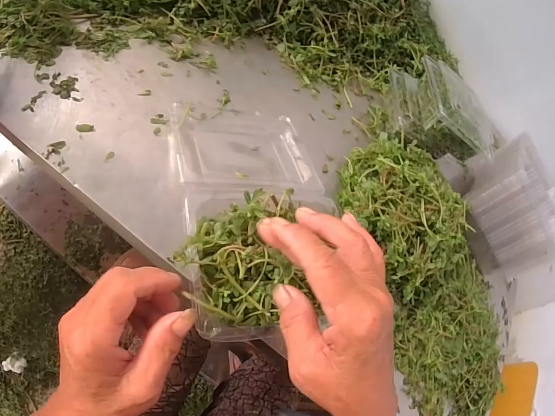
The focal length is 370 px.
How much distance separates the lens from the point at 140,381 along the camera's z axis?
18.2cm

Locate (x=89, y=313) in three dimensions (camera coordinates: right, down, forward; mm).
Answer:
(-101, 56, 173)

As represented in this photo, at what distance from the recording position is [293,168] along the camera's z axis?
35.3 centimetres

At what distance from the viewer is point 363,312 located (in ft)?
0.623

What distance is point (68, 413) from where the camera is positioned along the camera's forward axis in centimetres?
16.7

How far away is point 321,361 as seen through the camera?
197 mm

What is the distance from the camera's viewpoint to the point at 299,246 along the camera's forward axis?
20.6 cm

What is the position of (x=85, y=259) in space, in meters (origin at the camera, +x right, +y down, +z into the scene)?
(-0.443, 0.113, 0.760)

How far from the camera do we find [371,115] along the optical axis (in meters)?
0.489

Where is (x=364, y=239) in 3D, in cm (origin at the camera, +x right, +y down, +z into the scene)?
(5.9, 2.0, 23.9)

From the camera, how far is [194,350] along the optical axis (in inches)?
16.86

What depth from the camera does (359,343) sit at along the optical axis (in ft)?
0.618
